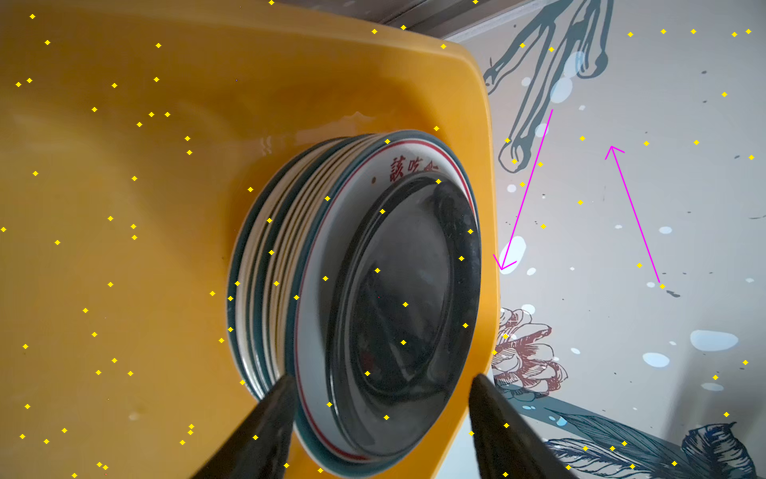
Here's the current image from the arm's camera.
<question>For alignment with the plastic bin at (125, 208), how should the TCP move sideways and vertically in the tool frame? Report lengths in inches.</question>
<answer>4.0 inches to the left; 1.9 inches up</answer>
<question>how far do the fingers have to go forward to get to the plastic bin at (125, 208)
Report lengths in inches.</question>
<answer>~1.6 inches</answer>
